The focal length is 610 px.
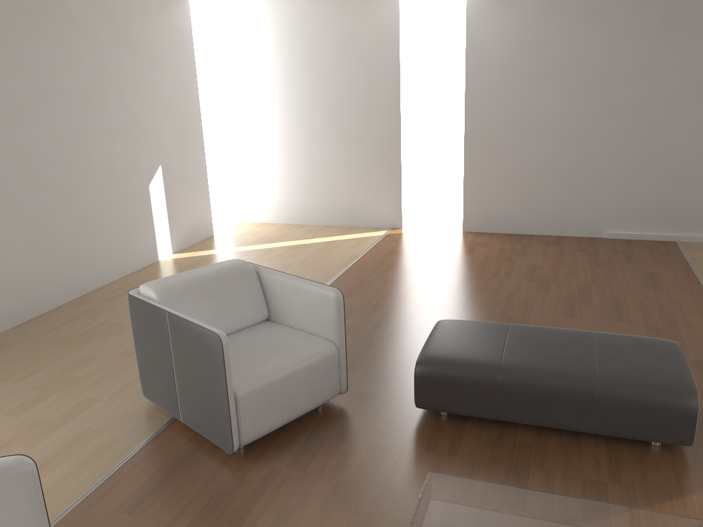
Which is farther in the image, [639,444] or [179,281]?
[179,281]

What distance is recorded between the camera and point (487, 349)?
3.11 m

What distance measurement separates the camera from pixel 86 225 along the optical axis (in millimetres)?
5230

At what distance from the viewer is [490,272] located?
17.8 feet

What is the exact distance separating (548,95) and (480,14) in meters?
1.07

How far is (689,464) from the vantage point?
2700 millimetres

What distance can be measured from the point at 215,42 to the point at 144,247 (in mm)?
2779

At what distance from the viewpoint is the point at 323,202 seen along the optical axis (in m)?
7.35

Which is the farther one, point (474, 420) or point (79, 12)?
point (79, 12)

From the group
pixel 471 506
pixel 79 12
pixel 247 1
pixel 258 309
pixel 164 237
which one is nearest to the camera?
pixel 471 506

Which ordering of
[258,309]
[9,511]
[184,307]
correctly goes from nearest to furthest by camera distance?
[9,511], [184,307], [258,309]

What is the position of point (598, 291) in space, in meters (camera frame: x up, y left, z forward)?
(-0.22, -1.98, 4.86)

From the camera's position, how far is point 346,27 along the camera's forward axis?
6.66 m

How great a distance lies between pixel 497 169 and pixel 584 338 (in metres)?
3.67

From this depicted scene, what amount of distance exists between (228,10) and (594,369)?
5.99m

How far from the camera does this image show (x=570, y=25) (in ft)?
19.5

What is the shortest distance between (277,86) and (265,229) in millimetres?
1680

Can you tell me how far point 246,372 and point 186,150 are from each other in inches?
167

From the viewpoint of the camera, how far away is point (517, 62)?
244 inches

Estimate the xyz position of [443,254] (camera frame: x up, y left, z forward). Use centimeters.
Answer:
(9, -92, 604)

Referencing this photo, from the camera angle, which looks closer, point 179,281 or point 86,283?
point 179,281

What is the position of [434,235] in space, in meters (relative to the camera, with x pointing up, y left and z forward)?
(0.31, -0.92, 6.75)

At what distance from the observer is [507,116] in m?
6.37
